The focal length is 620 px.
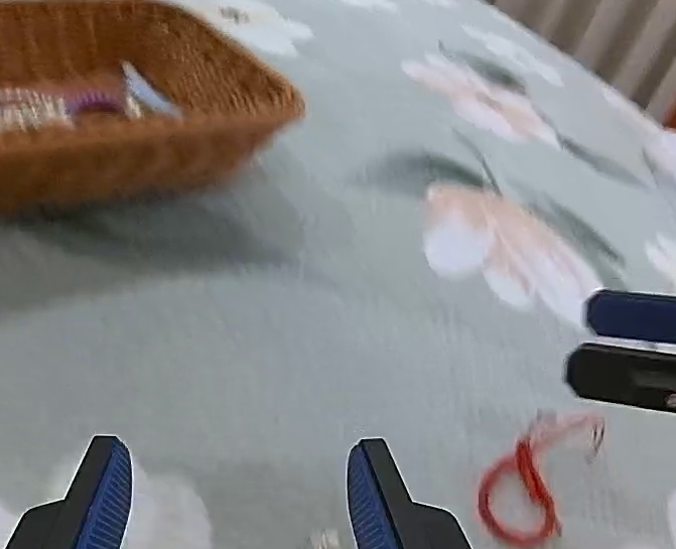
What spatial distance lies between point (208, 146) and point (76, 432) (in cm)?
16.6

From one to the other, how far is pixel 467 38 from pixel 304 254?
2.562 ft

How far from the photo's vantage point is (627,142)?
2.899ft

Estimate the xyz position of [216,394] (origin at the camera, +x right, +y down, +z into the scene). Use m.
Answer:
(-0.050, 0.050, 0.253)

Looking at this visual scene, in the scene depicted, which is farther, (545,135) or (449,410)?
(545,135)

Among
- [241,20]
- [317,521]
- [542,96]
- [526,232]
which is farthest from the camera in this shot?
[542,96]

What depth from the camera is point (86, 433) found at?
0.213 metres

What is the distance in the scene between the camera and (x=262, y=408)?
0.257m

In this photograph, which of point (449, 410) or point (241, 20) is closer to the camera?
point (449, 410)

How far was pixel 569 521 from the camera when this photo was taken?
274mm

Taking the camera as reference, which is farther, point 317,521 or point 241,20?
point 241,20

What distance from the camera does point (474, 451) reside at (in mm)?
284

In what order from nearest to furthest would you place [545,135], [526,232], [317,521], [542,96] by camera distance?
[317,521]
[526,232]
[545,135]
[542,96]

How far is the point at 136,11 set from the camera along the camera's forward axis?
0.404 m

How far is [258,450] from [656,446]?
260 mm

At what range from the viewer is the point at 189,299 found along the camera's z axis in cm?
28.7

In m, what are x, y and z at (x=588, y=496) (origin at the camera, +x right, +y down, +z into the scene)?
(0.133, 0.112, 0.290)

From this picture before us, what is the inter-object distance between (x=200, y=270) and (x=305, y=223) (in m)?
0.087

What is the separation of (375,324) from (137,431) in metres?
0.143

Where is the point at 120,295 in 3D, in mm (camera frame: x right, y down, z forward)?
(-99, 10, 272)

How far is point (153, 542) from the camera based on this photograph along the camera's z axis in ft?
0.636

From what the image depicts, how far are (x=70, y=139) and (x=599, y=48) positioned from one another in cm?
184.1

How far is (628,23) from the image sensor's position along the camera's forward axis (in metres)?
1.627
